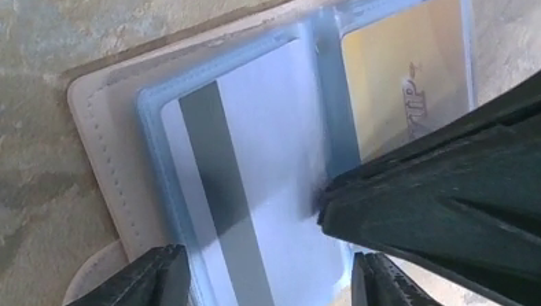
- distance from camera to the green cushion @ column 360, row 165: Not found
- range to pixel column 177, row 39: 0.15 m
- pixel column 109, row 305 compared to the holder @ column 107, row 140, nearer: Pixel column 109, row 305
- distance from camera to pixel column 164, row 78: 0.15 m
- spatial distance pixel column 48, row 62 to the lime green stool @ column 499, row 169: Not found
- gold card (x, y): column 404, row 72
